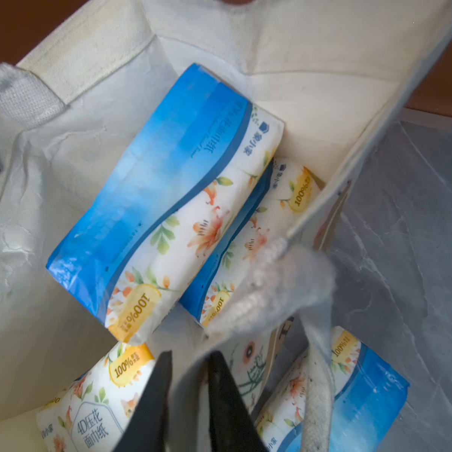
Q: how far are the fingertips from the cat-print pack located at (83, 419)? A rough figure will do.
approx 5in
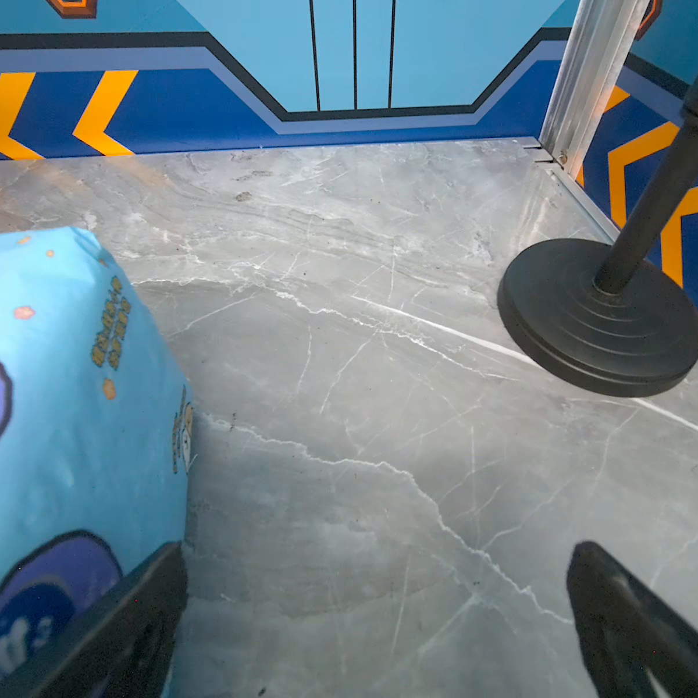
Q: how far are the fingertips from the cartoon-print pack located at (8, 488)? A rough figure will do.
approx 3in
